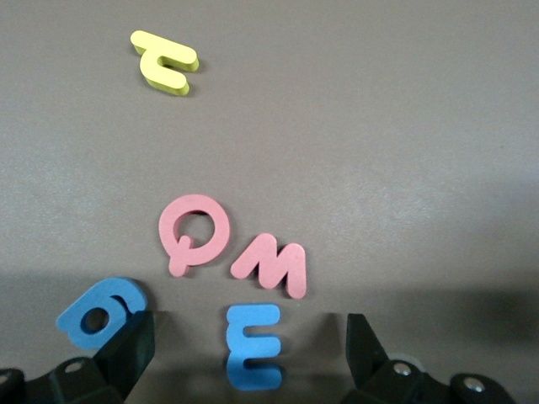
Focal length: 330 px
Prompt: Figure out whether the yellow letter near (160, 52) lies left or right of the hand.
Response: left

Prompt: Depth estimate for the yellow letter near (160, 52), please. Measure in cm.
Response: 16.0 cm

Prompt: How far is the yellow letter near (160, 52) from the tool's pointing line, up or down, in the wrist camera image, in cm?
Response: 13.8 cm up

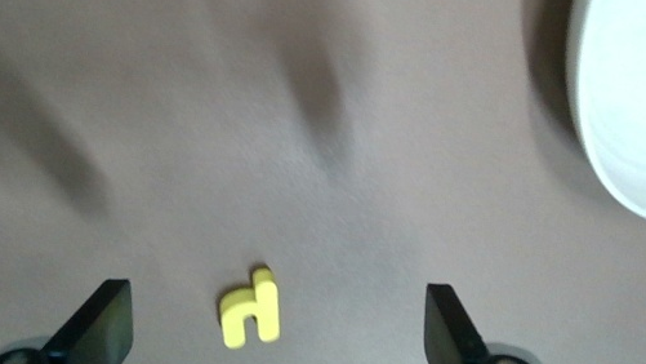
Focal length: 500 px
Prompt: Figure out whether the white plate near (644, 38) lies left or right of the hand.
Response: right

Prompt: Depth estimate for the white plate near (644, 38), please. Measure in cm.
Response: 19.0 cm

Prompt: How far is the white plate near (644, 38) from the tool's pointing line, up or down, in the wrist camera image, in cm?
Response: 9.0 cm up

